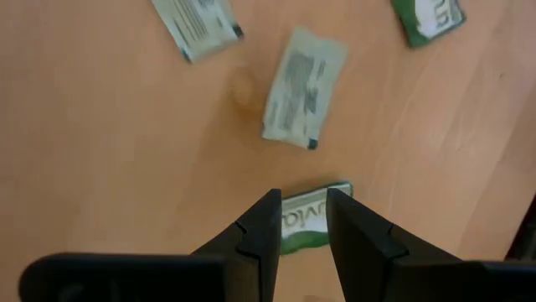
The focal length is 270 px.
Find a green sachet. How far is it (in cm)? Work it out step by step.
Position in the image: (303, 220)
Edges: (309, 191), (322, 246)
Size in pixels = sqrt((322 - 309)^2 + (246 - 191)^2) = 57 px
Real size: about 3.6 cm
Depth = focal length * real size / size in pixels = 270 * 3.6 / 57 = 17.1 cm
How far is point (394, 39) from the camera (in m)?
0.163
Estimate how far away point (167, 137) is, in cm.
14.2
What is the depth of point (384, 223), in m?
0.074
